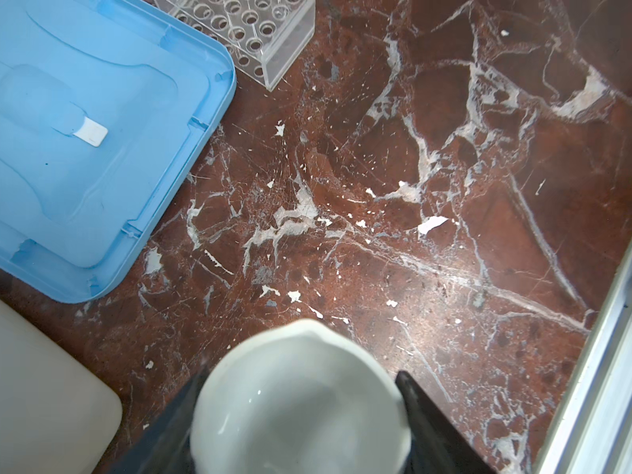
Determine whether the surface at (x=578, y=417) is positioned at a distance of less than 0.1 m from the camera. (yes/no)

no

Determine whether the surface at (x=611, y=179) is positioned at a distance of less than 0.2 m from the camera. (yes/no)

no

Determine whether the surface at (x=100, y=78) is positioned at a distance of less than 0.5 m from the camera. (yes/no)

yes

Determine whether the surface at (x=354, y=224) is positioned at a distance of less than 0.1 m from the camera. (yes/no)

no

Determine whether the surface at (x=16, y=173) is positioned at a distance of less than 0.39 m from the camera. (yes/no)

yes

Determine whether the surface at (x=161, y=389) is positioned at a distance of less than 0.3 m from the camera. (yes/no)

yes

